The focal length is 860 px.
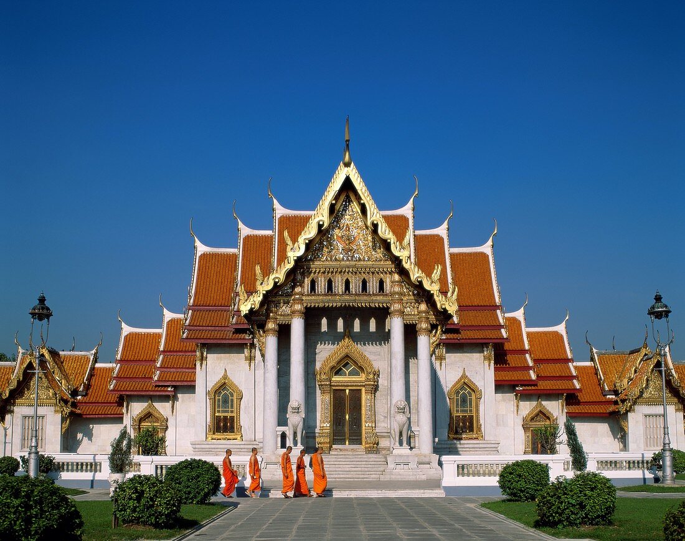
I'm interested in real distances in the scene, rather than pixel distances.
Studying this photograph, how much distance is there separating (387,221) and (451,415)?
26.0 feet

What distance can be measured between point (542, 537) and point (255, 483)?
9018 mm

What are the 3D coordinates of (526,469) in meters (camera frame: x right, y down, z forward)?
(4.03, 4.35, 18.83)

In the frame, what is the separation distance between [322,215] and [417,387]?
6.18 m

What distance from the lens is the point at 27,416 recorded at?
3353cm

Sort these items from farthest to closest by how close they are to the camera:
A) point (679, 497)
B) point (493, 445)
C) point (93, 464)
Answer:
point (493, 445) > point (93, 464) > point (679, 497)

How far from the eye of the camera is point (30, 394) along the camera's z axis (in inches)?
1328

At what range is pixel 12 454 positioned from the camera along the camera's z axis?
3316 centimetres

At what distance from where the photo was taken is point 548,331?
1419 inches

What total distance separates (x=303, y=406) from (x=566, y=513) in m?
12.0

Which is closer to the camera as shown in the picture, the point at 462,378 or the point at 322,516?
the point at 322,516

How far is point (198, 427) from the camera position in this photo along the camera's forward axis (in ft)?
97.3

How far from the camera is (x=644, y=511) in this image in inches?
653

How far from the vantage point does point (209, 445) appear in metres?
28.7

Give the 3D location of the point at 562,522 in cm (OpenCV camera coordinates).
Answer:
(364, 418, 1424)

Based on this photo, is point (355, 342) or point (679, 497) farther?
point (355, 342)

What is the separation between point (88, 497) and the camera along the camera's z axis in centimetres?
2089

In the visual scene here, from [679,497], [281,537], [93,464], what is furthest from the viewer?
[93,464]

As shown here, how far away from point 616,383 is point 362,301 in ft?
43.3

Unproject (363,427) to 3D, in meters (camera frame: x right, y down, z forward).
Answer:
(0.69, 5.08, 27.73)

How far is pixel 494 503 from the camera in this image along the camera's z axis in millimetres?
18656

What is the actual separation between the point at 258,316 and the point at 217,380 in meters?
4.48

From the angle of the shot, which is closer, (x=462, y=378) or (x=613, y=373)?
(x=462, y=378)
